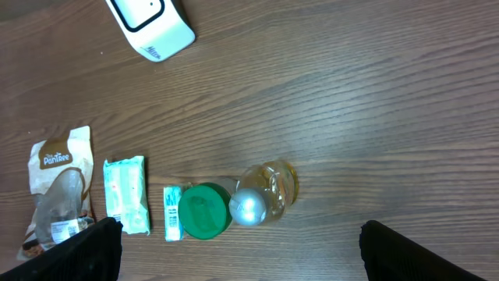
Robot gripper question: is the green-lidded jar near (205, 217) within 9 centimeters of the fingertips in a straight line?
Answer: no
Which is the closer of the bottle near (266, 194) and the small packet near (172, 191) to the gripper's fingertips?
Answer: bottle
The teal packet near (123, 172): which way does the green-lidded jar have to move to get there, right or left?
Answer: left
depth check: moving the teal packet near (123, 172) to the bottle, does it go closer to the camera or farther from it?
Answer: closer
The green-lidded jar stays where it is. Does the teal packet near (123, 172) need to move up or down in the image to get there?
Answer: down
